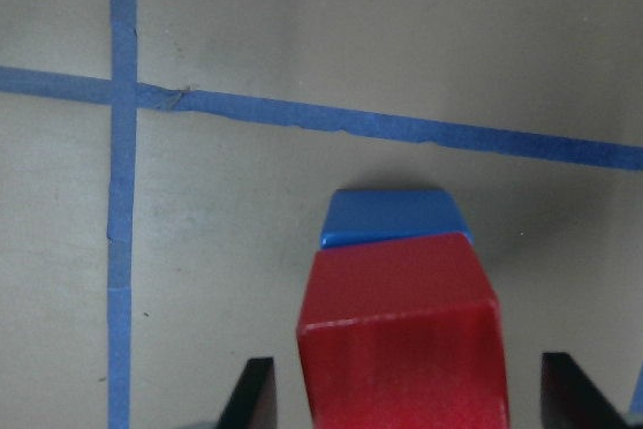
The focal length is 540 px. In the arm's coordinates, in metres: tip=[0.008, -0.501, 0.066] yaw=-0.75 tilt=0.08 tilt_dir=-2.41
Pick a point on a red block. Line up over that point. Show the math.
Red block: pixel (399, 348)
Where the gripper would land: (405, 375)
Offset right in the picture ≈ -0.003 m
Offset up in the picture ≈ 0.022 m
Picture right, in the arm's axes = (cos(yaw), sin(yaw)) = (cos(-0.75), sin(-0.75)) = (0.732, -0.682)
Picture up, in the arm's axes = (-sin(yaw), cos(yaw)) = (0.682, 0.732)
Move = offset right · picture right + offset up · picture up = -0.003 · (0.732, -0.682) + 0.022 · (0.682, 0.732) = (0.013, 0.018) m
New position = tip + move = (0.008, -0.501) + (0.013, 0.018) = (0.021, -0.483) m
Length of the move = √(0.013² + 0.018²) = 0.022 m
Lined up to begin with (within 0.02 m)? 0.022 ≥ 0.02, so no
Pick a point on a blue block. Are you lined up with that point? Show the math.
Blue block: pixel (394, 217)
Where the gripper would land: (405, 375)
Offset right in the picture ≈ -0.001 m
Offset up in the picture ≈ 0.039 m
Picture right, in the arm's axes = (cos(yaw), sin(yaw)) = (cos(-0.75), sin(-0.75)) = (0.732, -0.682)
Picture up, in the arm's axes = (-sin(yaw), cos(yaw)) = (0.682, 0.732)
Move = offset right · picture right + offset up · picture up = -0.001 · (0.732, -0.682) + 0.039 · (0.682, 0.732) = (0.026, 0.029) m
New position = tip + move = (0.008, -0.501) + (0.026, 0.029) = (0.034, -0.472) m
Length of the move = √(0.026² + 0.029²) = 0.039 m
Lined up (within 0.02 m)? 0.039 ≥ 0.02, so no
